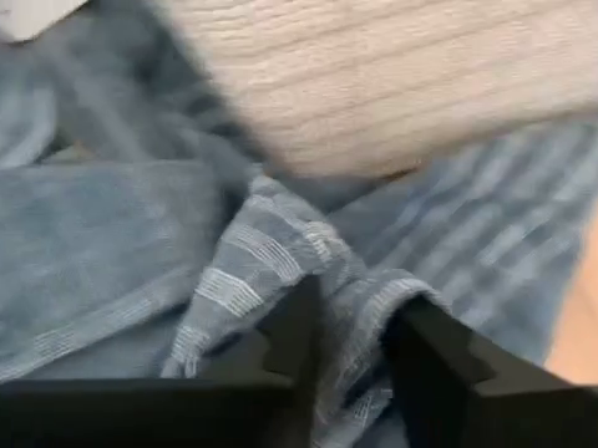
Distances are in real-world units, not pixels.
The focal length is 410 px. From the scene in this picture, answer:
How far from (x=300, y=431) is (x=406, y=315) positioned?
0.107 ft

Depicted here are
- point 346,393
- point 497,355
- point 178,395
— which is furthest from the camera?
point 346,393

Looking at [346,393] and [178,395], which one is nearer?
[178,395]

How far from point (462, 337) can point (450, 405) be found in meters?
0.013

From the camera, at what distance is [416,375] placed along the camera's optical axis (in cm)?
7.7

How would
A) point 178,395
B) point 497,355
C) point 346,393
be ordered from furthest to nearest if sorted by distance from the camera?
point 346,393, point 497,355, point 178,395

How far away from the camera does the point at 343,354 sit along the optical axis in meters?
0.085

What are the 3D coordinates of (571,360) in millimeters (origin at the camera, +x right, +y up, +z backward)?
(133, -67, -190)

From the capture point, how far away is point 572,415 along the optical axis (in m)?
0.038

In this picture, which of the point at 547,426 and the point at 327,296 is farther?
the point at 327,296

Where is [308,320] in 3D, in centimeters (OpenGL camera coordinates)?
(0.2, -1.9, -7.8)

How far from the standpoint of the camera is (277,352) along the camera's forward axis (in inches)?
2.57

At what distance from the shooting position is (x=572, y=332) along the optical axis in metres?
0.194

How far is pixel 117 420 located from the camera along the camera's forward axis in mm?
36

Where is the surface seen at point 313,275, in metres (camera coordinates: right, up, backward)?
(0.004, -0.013, -0.103)

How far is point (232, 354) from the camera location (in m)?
0.065

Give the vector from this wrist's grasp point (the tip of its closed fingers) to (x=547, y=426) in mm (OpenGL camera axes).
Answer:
(12, -2, 67)

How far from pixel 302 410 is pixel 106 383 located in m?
0.035

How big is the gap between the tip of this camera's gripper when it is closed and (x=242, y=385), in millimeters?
76

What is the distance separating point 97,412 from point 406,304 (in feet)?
0.216

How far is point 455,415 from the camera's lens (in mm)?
61

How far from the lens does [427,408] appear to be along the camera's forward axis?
2.83 inches

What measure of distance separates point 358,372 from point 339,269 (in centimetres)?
2.4
